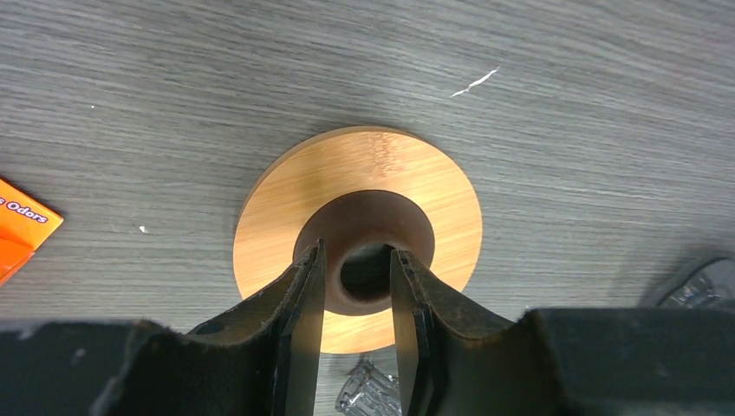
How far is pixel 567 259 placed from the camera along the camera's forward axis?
0.23 m

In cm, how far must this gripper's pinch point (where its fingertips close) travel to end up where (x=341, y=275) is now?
2.7

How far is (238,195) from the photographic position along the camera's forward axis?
0.538 ft

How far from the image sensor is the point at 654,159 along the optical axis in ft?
0.69

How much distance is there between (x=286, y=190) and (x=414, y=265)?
6.9 centimetres

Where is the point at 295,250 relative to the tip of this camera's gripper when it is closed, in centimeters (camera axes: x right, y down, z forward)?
(-3.0, 0.1, 2.0)

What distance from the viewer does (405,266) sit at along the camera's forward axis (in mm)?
115

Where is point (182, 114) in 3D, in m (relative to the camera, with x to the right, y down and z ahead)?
(-0.072, -0.037, 0.146)

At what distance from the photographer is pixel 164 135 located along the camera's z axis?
14.7 centimetres

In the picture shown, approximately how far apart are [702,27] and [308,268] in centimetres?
22.5

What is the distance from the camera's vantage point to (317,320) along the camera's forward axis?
11.7 centimetres

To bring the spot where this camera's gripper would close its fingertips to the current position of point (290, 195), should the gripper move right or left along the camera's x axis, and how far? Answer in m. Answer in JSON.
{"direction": "left", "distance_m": 0.029}

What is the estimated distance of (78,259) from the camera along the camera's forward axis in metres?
0.16

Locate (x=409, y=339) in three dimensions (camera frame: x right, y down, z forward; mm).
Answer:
(10, 32, 91)

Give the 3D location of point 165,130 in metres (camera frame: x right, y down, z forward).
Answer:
(-0.080, -0.031, 0.147)

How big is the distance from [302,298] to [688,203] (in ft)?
0.86

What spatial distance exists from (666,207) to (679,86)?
76 mm

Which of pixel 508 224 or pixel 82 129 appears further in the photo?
pixel 508 224

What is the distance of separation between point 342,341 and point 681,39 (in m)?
0.23

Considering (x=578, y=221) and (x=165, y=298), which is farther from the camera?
(x=578, y=221)

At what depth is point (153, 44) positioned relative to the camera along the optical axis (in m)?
0.13

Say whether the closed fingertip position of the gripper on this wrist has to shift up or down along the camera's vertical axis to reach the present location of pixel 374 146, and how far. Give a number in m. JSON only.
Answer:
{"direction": "up", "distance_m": 0.045}

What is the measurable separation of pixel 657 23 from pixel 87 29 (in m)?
0.24

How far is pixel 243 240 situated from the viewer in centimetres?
16.2

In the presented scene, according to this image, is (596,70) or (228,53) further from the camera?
(596,70)

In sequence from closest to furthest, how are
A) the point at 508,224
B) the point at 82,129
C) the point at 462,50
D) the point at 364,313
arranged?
the point at 82,129 → the point at 462,50 → the point at 364,313 → the point at 508,224

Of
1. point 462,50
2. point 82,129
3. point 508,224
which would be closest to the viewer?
point 82,129
